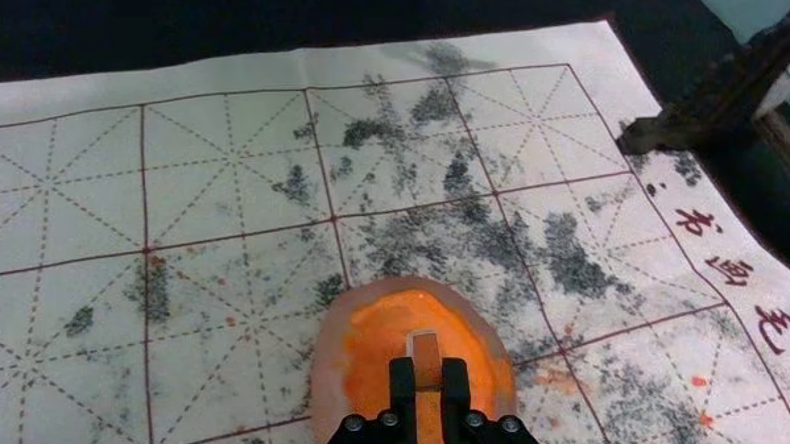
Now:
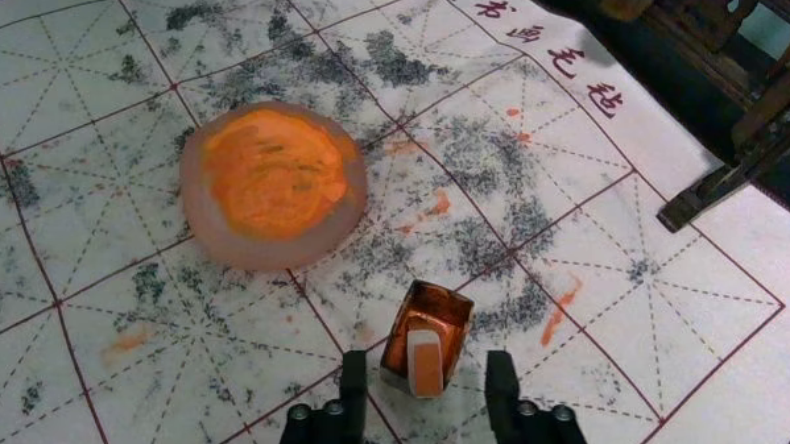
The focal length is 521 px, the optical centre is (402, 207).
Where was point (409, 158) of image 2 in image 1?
[564, 400]
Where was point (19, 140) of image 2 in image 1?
[168, 234]
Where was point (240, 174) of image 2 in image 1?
[379, 369]
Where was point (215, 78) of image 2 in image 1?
[377, 221]
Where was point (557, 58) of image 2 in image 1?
[764, 321]
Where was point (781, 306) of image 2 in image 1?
out of view
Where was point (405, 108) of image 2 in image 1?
[572, 327]
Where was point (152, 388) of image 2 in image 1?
out of view
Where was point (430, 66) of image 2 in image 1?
[610, 277]
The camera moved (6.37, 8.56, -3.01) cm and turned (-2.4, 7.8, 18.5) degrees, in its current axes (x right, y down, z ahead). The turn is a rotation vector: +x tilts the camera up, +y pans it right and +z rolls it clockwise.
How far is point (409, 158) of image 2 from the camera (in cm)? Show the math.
In image 1: (564, 400)
Lens distortion: small
Without the rotation = (564, 400) rotated by (2.4, -7.8, -18.5) degrees = (535, 322)
Shift in y = 322 - 158 = 164 px
Pixels from centre = 322 - 207 = 115 px
Depth = (focal length * move down - pixels from centre * move ahead) / shift = (521 * 8.56 - 115 * (-3.01)) / 164 = (4459.76 - (-346.15)) / 164 = 4805.91 / 164 = 29.3 cm
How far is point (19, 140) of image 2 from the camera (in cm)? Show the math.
In image 1: (168, 234)
Lens distortion: small
Without the rotation = (168, 234) rotated by (2.4, -7.8, -18.5) degrees = (98, 303)
Shift in y = 303 - 140 = 163 px
Pixels from centre = 303 - 207 = 96 px
Depth = (focal length * move down - pixels from centre * move ahead) / shift = (521 * 8.56 - 96 * (-3.01)) / 163 = (4459.76 - (-288.96)) / 163 = 4748.72 / 163 = 29.1 cm
